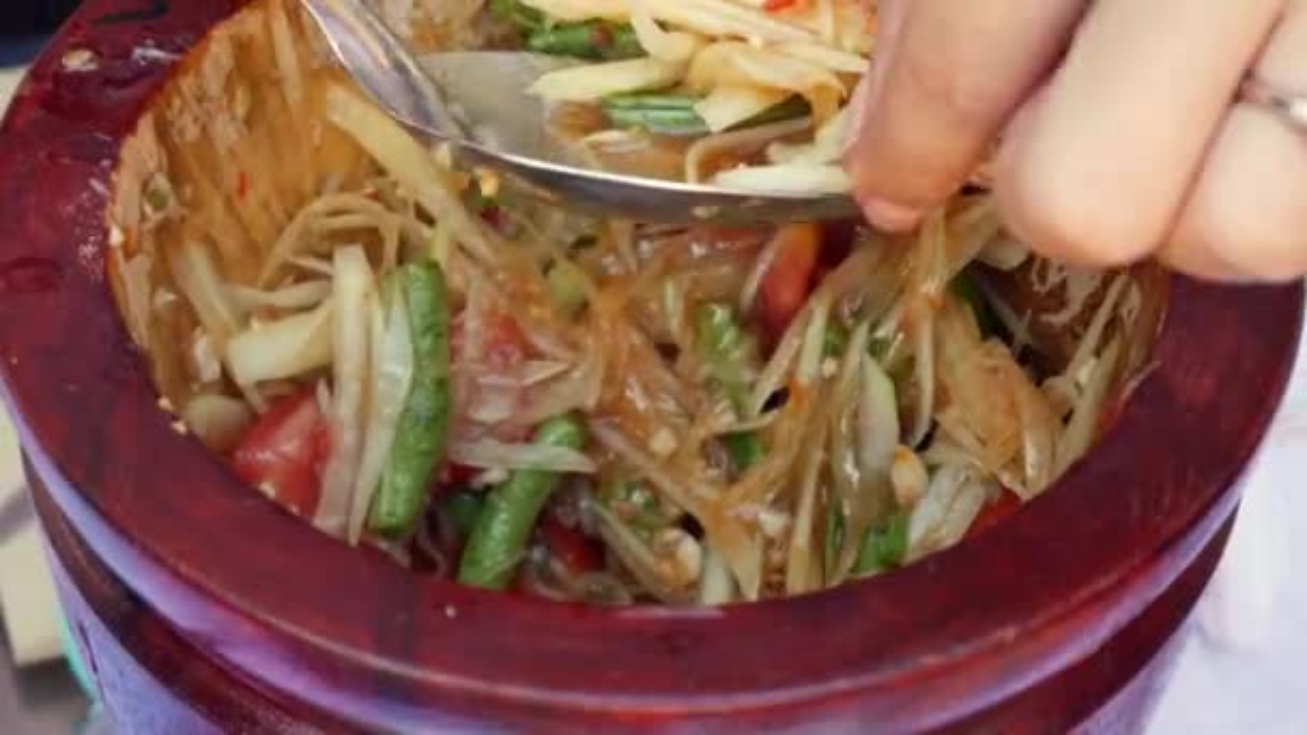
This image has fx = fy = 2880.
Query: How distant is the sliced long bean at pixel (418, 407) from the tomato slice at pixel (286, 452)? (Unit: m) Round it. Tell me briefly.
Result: That's roughly 0.02 m.
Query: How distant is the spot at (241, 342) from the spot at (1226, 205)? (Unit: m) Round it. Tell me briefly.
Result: That's roughly 0.17 m.
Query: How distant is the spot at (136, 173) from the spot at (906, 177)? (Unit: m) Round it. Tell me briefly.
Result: That's roughly 0.12 m.
